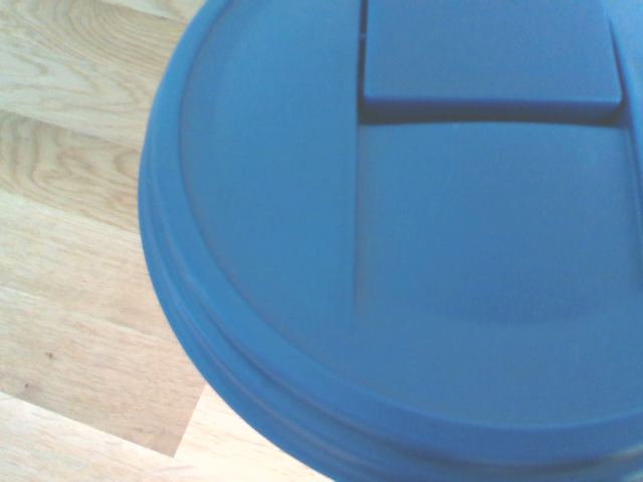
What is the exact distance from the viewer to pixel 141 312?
1.070ft

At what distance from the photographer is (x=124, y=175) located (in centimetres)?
36.3

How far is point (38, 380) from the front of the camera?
1.022ft

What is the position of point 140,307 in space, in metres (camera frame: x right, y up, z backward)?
(-0.098, -0.039, -0.327)

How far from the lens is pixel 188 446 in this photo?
0.972 feet

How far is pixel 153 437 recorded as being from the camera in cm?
29.9

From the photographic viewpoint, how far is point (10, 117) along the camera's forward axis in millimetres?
382

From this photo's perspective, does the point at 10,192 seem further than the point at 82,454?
Yes

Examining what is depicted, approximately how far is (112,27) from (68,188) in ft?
0.408

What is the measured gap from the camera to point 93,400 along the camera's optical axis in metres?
0.307

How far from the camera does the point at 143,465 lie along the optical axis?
0.293m

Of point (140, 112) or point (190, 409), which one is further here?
point (140, 112)

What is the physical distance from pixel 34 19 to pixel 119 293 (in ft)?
0.708

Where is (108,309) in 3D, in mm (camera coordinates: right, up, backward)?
(-115, -40, -327)

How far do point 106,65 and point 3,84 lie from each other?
0.066 meters

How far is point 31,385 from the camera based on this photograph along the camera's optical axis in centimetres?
31.1

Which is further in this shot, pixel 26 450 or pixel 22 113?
pixel 22 113

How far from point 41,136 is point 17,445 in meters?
0.182

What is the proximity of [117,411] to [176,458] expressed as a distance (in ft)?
0.127

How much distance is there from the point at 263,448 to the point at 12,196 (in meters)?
0.207

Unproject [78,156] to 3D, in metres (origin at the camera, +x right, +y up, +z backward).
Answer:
(-0.147, 0.048, -0.370)
